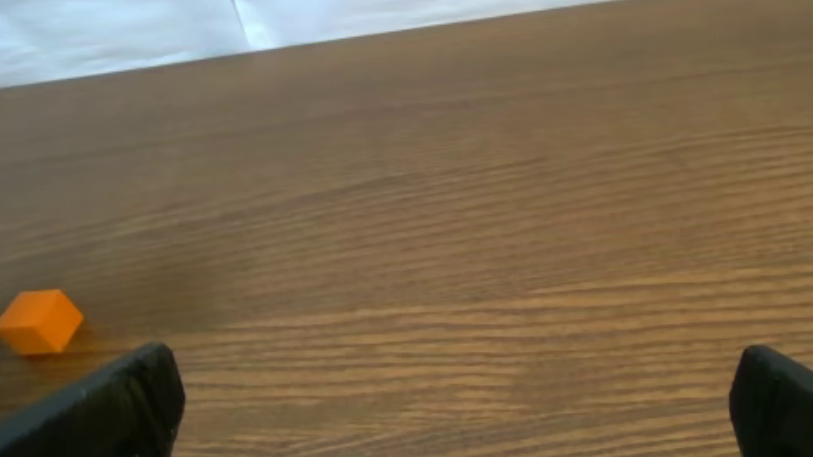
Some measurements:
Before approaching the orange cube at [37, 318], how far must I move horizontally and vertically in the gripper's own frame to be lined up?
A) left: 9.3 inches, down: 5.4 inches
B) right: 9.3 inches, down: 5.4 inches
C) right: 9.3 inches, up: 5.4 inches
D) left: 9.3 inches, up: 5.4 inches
A
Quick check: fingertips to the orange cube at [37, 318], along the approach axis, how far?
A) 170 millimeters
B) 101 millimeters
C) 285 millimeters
A
